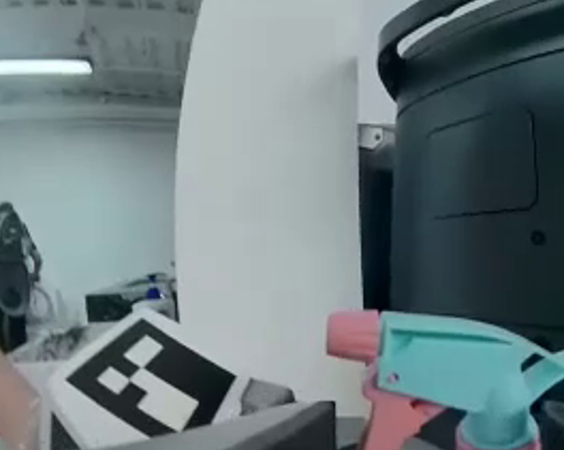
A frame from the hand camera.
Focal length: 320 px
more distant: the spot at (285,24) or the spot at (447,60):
the spot at (285,24)
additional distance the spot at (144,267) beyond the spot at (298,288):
118.6 inches
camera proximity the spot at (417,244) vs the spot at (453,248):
the spot at (453,248)
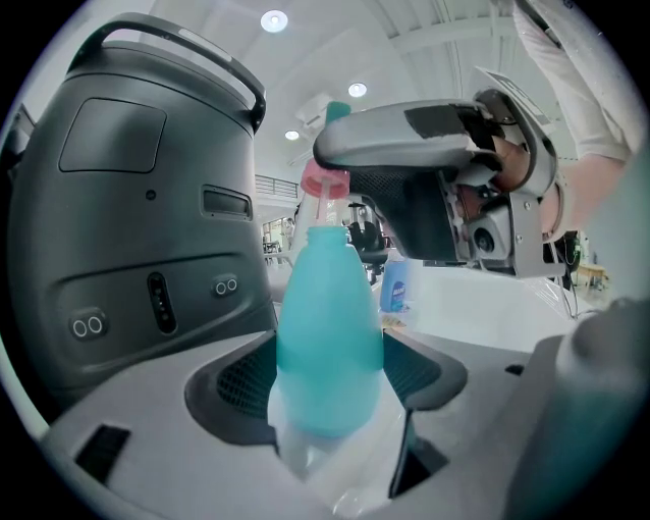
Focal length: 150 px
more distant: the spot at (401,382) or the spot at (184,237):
the spot at (184,237)
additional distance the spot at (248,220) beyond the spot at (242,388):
10.7 inches
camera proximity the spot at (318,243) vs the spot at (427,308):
the spot at (318,243)
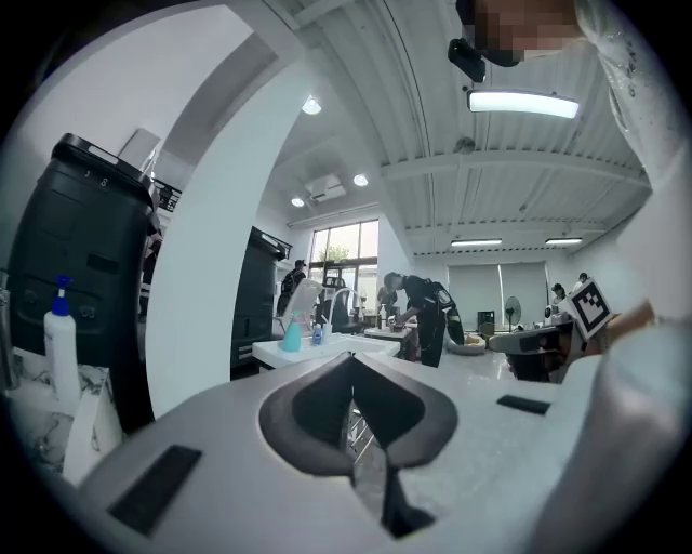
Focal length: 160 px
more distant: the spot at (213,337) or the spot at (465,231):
the spot at (465,231)
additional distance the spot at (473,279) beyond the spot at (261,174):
150.7 inches
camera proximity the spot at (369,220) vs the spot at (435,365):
the spot at (435,365)
